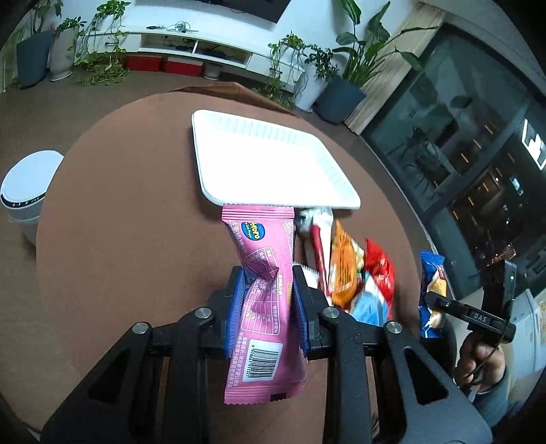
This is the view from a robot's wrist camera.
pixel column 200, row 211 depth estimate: 24.4 centimeters
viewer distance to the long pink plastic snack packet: 10.1 centimeters
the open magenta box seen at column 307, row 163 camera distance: open magenta box not visible
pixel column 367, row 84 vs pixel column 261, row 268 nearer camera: pixel column 261, row 268
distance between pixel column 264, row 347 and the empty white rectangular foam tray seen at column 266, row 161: 31.3 centimeters
